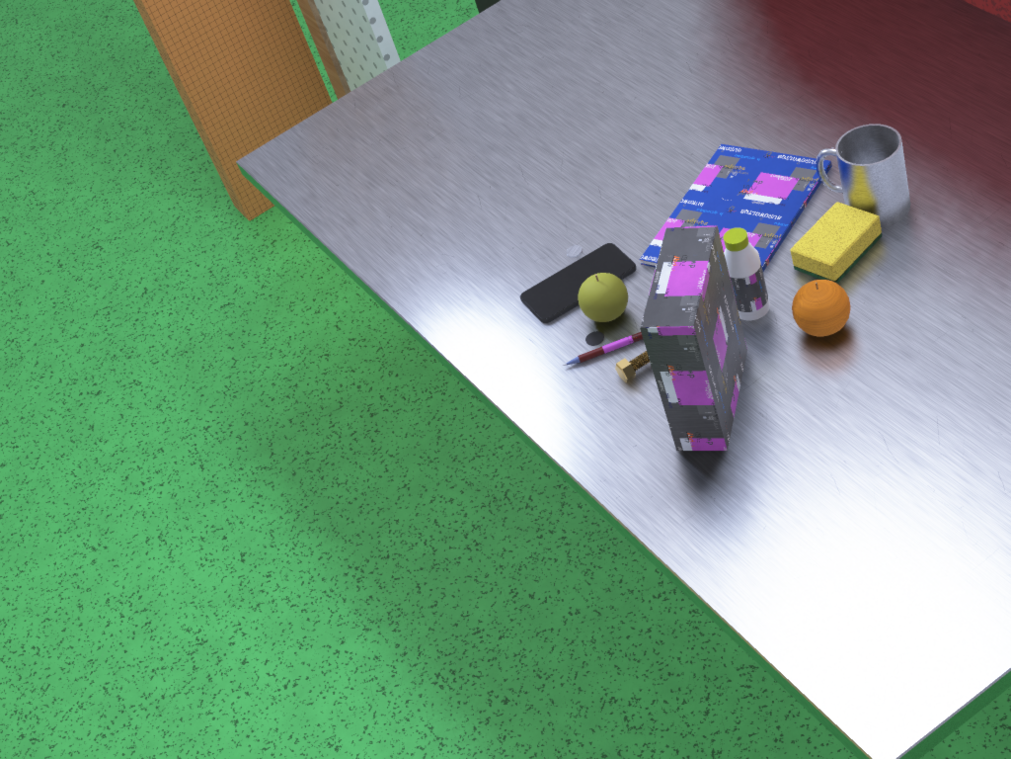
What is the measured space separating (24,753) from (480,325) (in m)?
1.247

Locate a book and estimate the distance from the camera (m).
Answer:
[745,198], 2.357 m

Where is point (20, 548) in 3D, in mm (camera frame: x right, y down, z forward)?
(-943, 327, 3336)

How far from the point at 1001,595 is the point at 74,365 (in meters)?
2.390

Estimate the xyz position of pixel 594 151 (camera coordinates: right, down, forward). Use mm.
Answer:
(132, -336, 2538)

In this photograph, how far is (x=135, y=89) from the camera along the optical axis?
4.434 metres

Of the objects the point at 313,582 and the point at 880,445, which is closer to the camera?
the point at 880,445

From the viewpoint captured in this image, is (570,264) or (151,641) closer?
(570,264)

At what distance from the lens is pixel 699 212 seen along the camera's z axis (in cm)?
236.2

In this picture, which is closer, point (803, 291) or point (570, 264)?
point (803, 291)

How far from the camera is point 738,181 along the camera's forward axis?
7.829ft

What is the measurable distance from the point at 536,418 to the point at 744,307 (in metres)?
0.300

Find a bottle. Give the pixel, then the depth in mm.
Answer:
(745, 275), 2147 mm

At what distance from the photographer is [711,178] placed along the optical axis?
2.407 metres

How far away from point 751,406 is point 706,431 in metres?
0.089

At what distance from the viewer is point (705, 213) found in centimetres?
235.7

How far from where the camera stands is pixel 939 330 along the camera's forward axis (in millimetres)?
2101

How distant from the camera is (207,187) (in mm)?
4031

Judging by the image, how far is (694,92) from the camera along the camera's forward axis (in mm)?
2574
